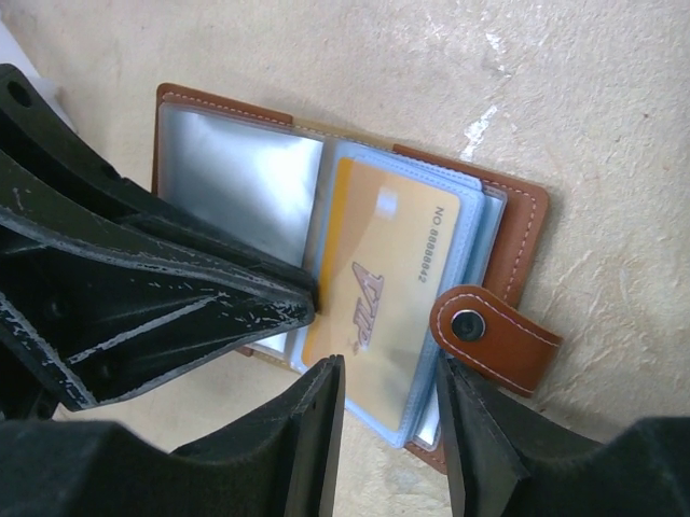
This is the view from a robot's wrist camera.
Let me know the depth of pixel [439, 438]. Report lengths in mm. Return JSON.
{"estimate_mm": 162}
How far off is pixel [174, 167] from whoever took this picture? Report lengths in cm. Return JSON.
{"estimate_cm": 18.4}
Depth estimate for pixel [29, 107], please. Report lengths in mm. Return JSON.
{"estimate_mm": 153}
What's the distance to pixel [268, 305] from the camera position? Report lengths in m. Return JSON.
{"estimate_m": 0.170}
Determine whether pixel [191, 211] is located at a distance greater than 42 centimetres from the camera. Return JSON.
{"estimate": false}
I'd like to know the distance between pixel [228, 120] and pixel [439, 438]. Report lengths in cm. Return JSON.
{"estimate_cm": 13.7}
